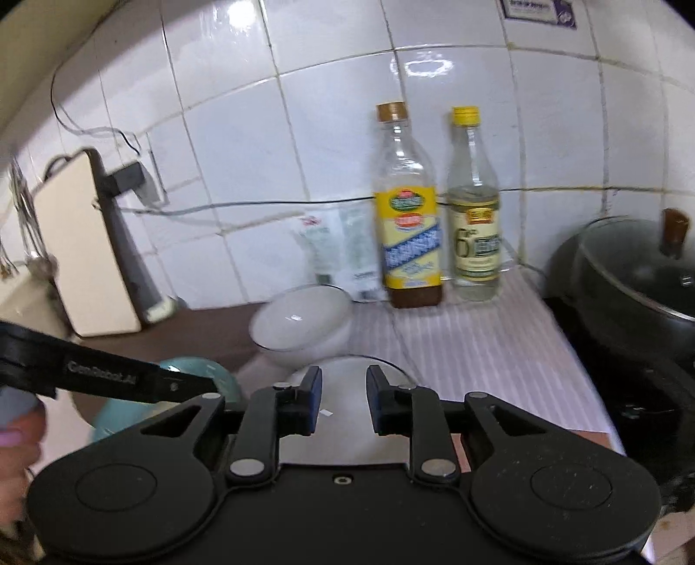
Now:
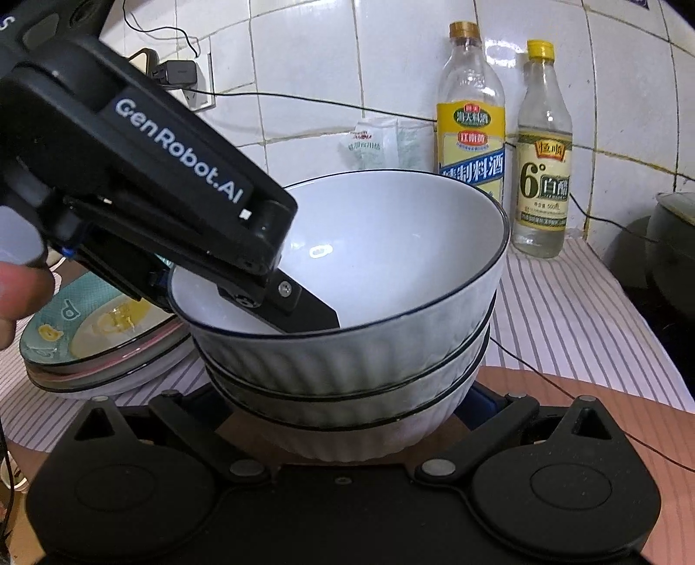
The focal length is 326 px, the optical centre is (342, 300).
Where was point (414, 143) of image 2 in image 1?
[357, 220]
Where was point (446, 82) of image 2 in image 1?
[379, 164]
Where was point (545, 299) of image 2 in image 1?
[483, 352]
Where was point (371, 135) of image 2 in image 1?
[318, 221]
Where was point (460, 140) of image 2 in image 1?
[397, 223]
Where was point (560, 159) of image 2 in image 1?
[489, 221]
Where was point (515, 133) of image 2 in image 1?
[447, 193]
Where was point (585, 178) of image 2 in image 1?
[516, 217]
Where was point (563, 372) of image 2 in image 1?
hidden
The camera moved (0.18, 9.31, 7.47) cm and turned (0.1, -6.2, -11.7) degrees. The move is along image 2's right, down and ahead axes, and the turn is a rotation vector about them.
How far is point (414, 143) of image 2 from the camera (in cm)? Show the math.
Same point in image 1: (357, 220)
Lens distortion: too large to triangulate
Depth ≈ 35.3 cm
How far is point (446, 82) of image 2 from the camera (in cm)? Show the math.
Same point in image 1: (379, 164)
Lens distortion: too large to triangulate
Depth ≈ 27.4 cm
